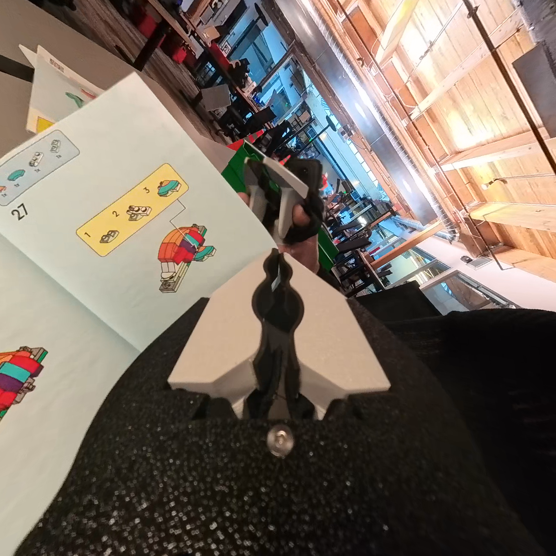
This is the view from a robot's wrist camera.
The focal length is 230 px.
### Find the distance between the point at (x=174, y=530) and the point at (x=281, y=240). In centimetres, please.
25.0 cm

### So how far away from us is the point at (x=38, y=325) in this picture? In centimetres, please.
12.3 cm

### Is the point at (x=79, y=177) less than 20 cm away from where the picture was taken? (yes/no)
yes

